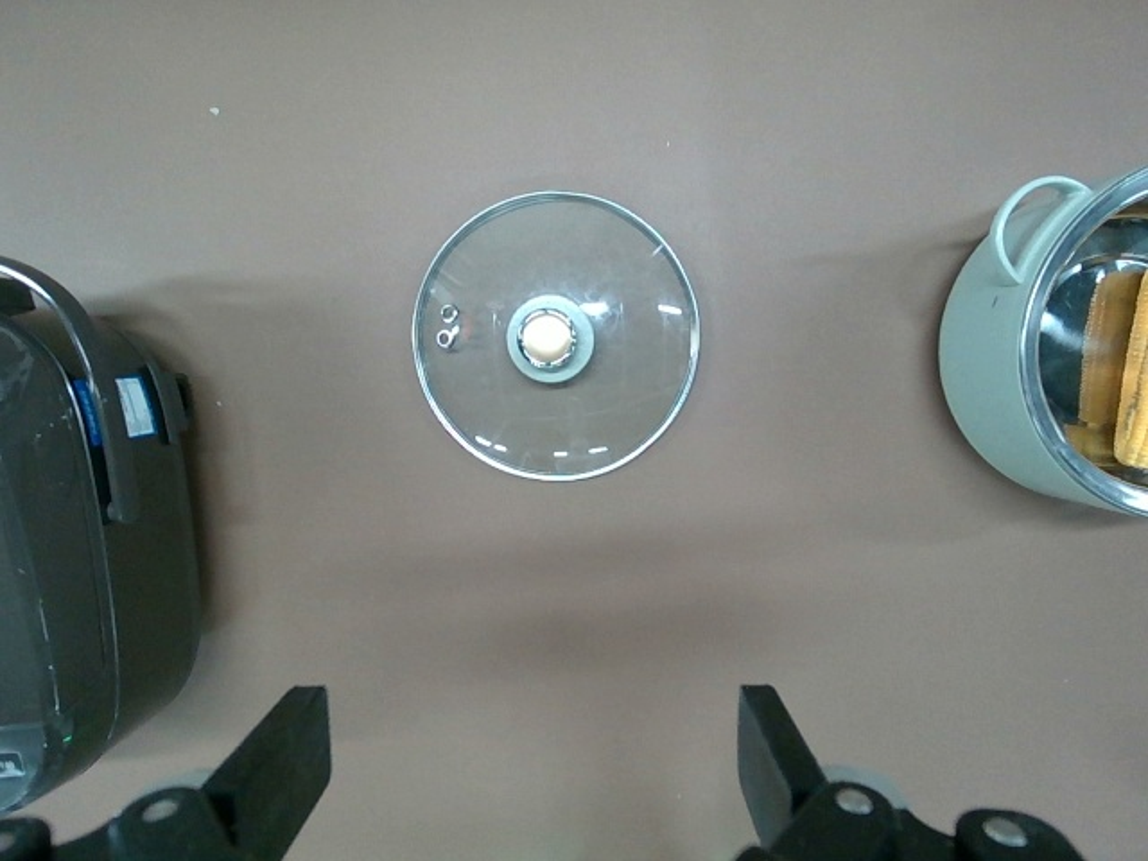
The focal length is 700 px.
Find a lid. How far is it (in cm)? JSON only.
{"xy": [610, 386], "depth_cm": 59.0}
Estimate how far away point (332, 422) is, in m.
0.604
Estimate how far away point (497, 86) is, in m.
0.568
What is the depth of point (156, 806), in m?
0.103
